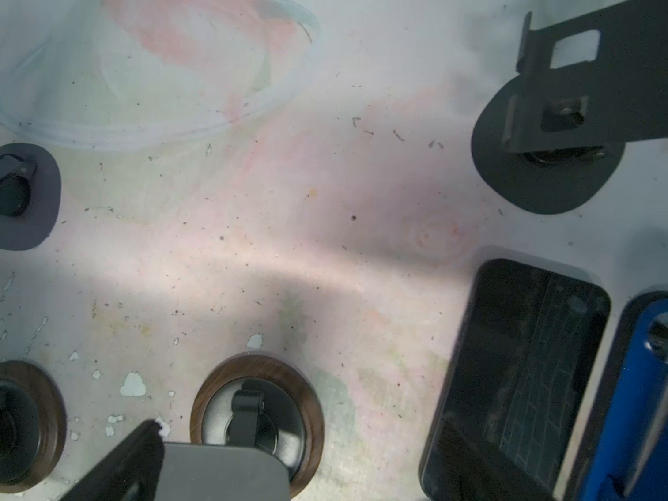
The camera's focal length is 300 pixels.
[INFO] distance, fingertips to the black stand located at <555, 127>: 17.4 centimeters
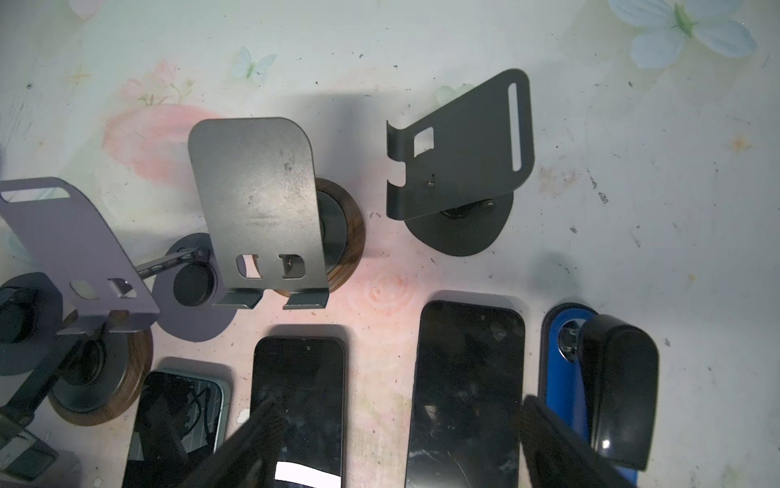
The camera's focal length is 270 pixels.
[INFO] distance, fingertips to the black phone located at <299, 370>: 13.5 centimeters
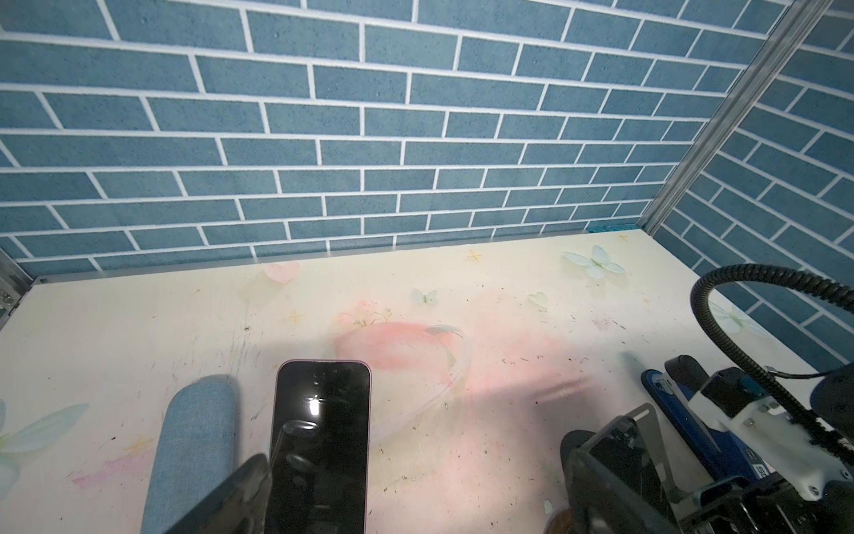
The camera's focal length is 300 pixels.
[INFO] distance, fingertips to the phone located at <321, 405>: 15.3 centimeters
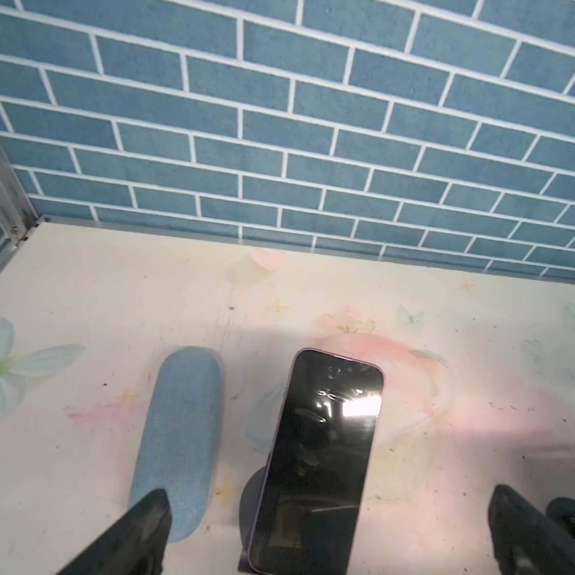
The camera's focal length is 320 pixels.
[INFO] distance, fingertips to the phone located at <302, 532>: 15.7 centimeters
